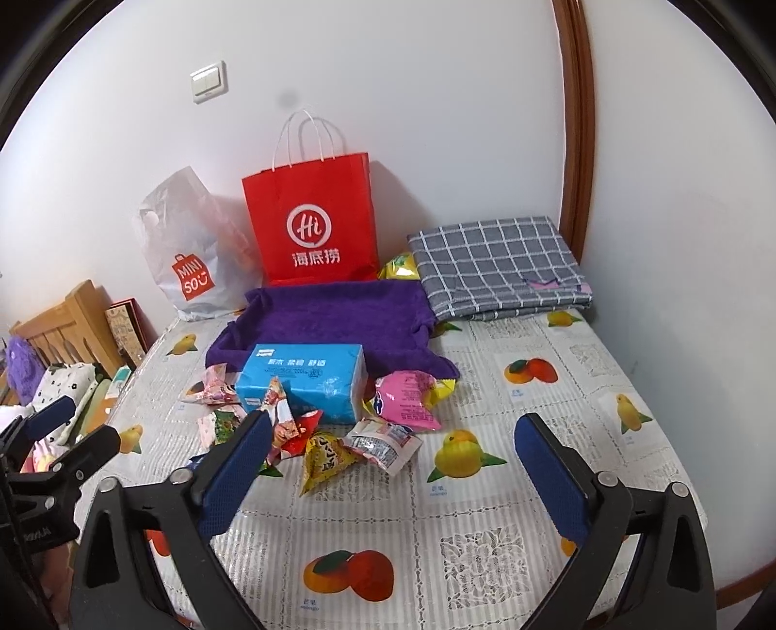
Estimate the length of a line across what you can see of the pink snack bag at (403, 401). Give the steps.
Physical span ≈ 5.8 cm
Opposite edges: (403, 370), (403, 425)
Span in pixels = 425 − 370 = 55 px
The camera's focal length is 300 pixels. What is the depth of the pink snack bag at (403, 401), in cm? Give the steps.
Depth = focal length × physical span ÷ span in pixels = 300 × 5.8 ÷ 55 = 31.6 cm
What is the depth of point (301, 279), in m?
0.57
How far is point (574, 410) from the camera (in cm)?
32.2
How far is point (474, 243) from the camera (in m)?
0.58
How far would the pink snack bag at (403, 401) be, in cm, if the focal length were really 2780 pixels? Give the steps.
Depth = focal length × physical span ÷ span in pixels = 2780 × 5.8 ÷ 55 = 293.2 cm
